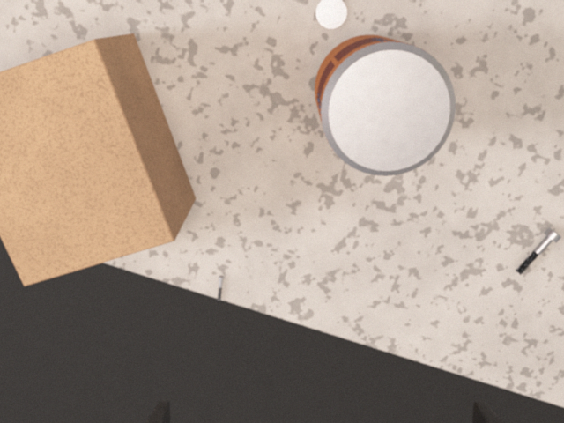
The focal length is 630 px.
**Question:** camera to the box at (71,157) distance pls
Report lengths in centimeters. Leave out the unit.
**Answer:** 37.0

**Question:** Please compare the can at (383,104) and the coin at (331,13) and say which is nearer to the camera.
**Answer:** can

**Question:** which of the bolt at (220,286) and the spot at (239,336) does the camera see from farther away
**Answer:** spot at (239,336)

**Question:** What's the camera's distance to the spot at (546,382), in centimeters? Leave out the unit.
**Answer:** 51.8

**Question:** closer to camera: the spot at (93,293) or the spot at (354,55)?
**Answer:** spot at (354,55)

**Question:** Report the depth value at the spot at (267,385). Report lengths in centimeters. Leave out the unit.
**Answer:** 150.4

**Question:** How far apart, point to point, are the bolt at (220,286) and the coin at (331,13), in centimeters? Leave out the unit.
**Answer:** 22.0

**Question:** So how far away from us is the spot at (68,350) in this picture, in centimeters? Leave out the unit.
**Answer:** 148.3

